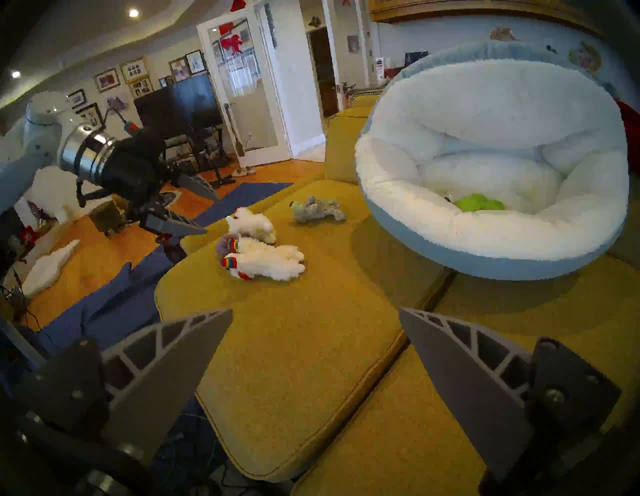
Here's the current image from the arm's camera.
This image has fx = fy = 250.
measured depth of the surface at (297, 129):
353.5 cm
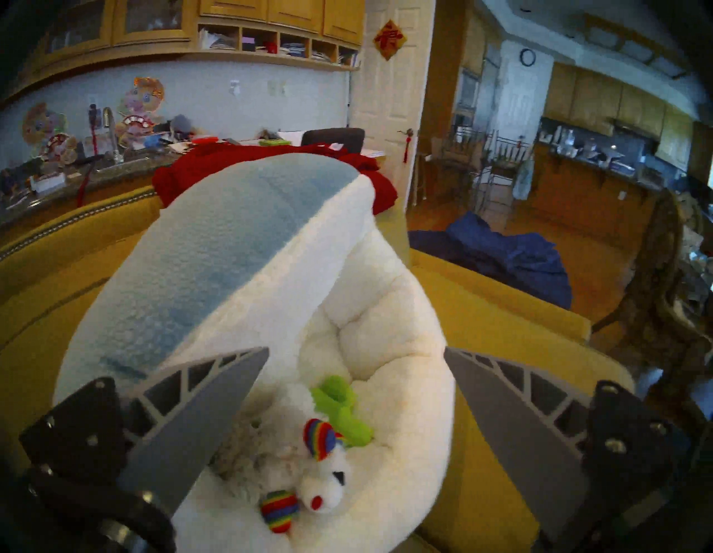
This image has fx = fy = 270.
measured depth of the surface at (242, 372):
9.3 cm
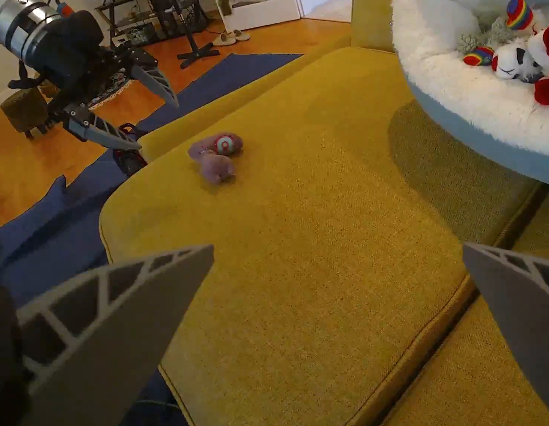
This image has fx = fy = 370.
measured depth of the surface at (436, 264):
38.1 cm
